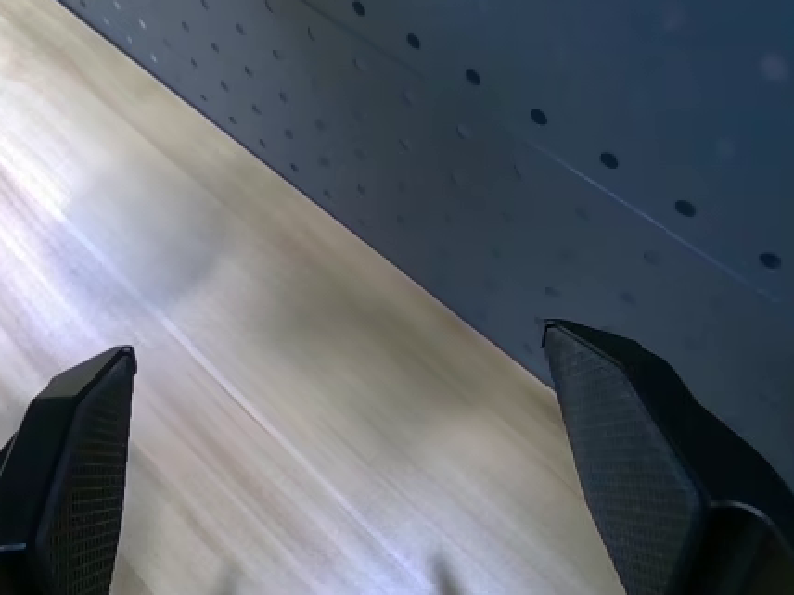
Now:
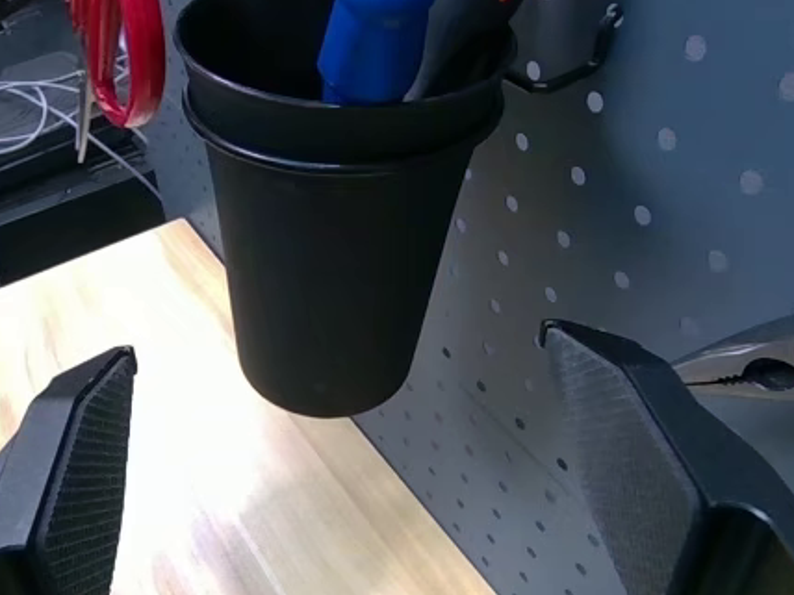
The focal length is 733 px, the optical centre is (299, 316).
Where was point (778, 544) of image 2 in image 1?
on the gripper
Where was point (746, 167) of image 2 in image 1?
out of view
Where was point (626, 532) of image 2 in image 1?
on the gripper
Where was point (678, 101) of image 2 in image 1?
out of view
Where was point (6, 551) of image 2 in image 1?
on the gripper
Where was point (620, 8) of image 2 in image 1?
out of view
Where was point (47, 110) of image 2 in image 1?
out of view
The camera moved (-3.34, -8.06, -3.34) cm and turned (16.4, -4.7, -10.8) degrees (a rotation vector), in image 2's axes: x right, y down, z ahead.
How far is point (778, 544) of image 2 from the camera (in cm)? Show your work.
Same point in image 1: it moves with the camera, so can't triangulate
Depth by eye ≈ 7.4 cm
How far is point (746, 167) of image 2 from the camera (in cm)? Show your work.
Same point in image 1: out of view, so can't triangulate
Depth by eye ≈ 18.1 cm
